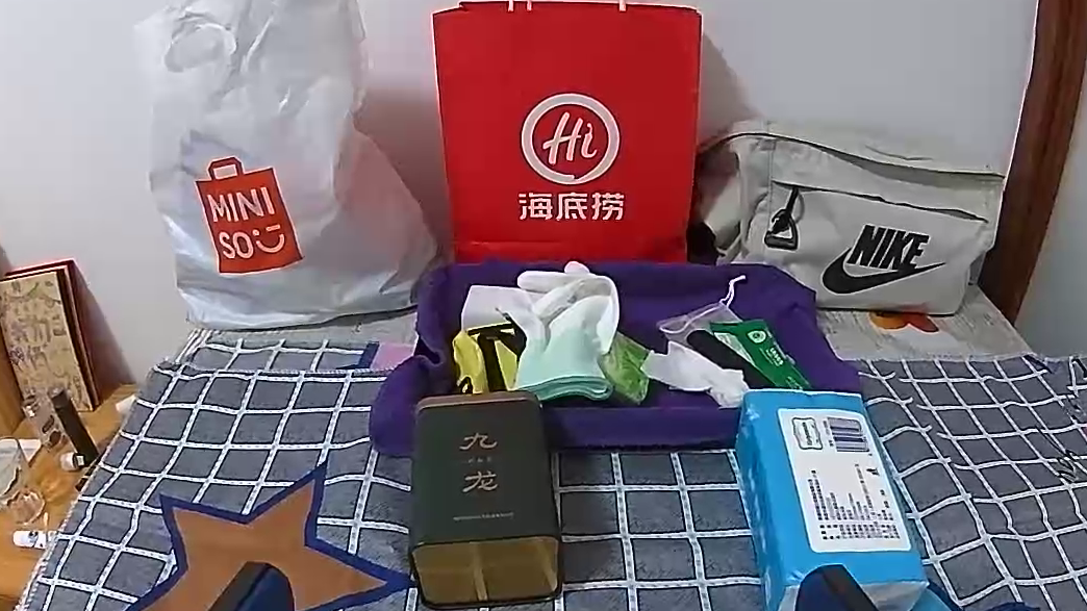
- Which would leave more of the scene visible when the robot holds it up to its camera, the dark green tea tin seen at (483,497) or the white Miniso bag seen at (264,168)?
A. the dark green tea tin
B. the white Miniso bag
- A.
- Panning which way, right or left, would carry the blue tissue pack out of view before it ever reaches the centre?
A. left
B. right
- A.
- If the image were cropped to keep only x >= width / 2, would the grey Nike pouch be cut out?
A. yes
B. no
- B.
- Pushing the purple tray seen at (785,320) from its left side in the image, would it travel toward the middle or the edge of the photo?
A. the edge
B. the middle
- A.
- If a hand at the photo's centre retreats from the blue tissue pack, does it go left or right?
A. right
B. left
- B.
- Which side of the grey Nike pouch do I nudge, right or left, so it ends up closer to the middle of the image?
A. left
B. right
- B.
